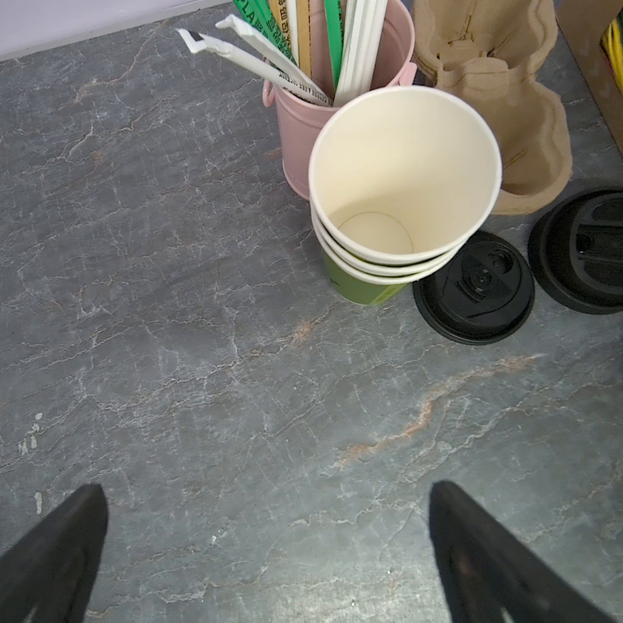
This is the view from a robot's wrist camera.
Which sideways direction should the gripper take to stay clear of the black lid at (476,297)?
A. right B. left
-> B
Hey, the place where the black lid at (476,297) is: how would the brown cup carrier at (483,44) have to move to get there, in the camera's left/right, up/down and forward/back?
A. left by 4.1cm, then up by 22.1cm, then back by 5.5cm B. left by 4.1cm, then down by 22.1cm, then back by 5.5cm C. right by 4.1cm, then down by 22.1cm, then back by 5.5cm D. right by 4.1cm, then up by 22.1cm, then back by 5.5cm
-> B
